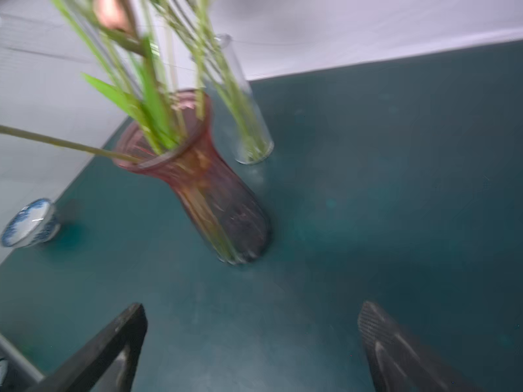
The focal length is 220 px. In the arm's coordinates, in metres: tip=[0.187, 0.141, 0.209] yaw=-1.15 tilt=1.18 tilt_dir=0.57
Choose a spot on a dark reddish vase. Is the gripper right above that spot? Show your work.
Dark reddish vase: at (210, 190)
Where the gripper would land: (311, 361)
Gap right in the image ≈ -0.066 m
Gap up in the image ≈ 0.130 m
Image right, in the arm's axes = (cos(yaw), sin(yaw)) = (cos(-1.15), sin(-1.15)) = (0.408, -0.913)
Image up, in the arm's axes = (-sin(yaw), cos(yaw)) = (0.913, 0.408)
Move = gap right × image right + gap up × image up = -0.066 × (0.408, -0.913) + 0.130 × (0.913, 0.408) = (0.092, 0.113) m
Goal = tip + move = (0.187, 0.141) + (0.092, 0.113) = (0.279, 0.254) m
Length of the move = √(0.092² + 0.113²) = 0.146 m
Lined up (within 0.02 m)? 0.146 ≥ 0.02, so no
